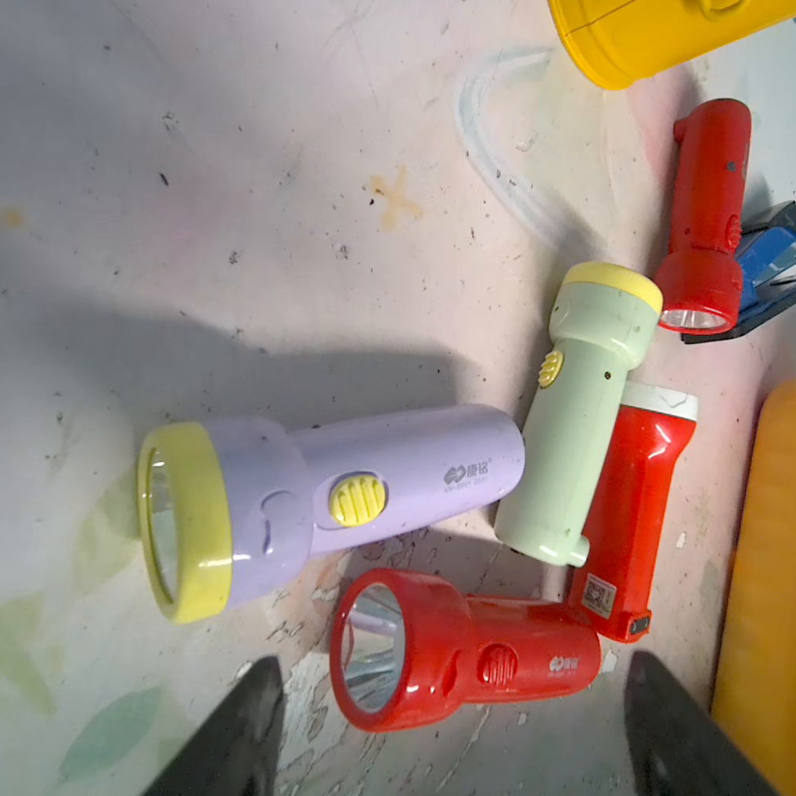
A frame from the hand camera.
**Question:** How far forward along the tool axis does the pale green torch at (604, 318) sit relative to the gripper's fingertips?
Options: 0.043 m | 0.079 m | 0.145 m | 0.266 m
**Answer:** 0.145 m

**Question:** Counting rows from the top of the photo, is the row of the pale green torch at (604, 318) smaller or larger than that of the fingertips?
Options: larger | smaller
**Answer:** smaller

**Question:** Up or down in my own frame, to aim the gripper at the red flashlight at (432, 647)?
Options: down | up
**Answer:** down

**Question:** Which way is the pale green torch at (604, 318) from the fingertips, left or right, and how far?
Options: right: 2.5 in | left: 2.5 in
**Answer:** right: 2.5 in

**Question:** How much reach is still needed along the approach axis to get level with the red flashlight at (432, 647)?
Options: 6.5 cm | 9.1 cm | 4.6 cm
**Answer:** 4.6 cm

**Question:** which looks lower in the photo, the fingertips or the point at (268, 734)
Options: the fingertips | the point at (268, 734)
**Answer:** the point at (268, 734)

